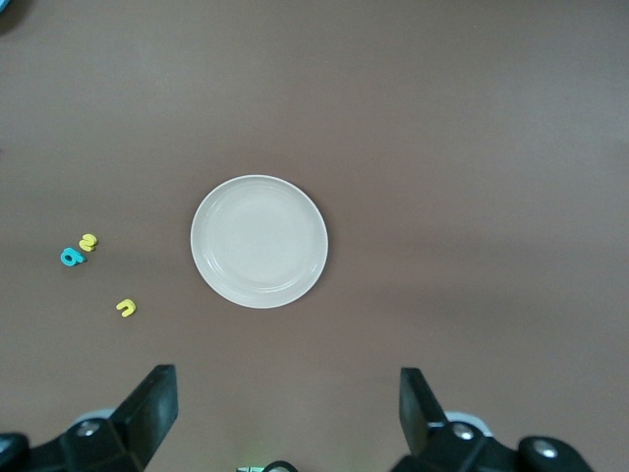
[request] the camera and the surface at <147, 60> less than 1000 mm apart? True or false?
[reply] true
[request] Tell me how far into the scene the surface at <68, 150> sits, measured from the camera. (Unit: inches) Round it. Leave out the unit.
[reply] 22
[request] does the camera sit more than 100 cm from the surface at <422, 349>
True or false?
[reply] false
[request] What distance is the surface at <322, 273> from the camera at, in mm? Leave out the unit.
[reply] 582
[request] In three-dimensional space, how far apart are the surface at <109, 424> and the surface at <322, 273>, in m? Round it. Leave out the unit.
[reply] 0.47
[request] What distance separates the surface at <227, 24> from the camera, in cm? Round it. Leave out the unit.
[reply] 50
